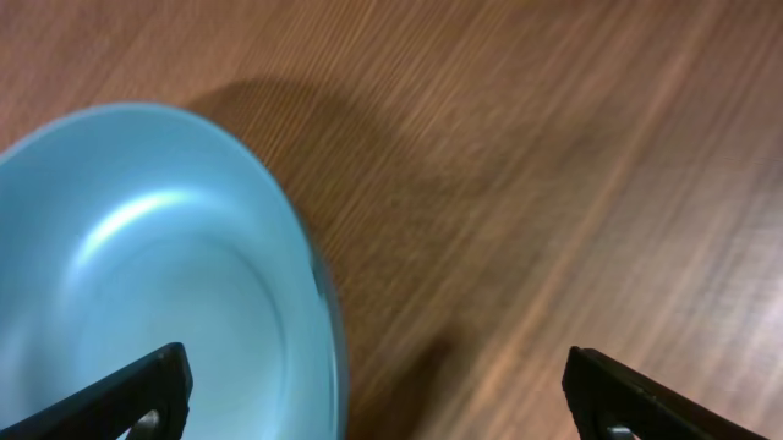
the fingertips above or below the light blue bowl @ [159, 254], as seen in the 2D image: below
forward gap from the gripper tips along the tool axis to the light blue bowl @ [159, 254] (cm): 9.3
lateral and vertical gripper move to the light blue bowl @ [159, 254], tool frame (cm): left: 11.1, down: 2.4
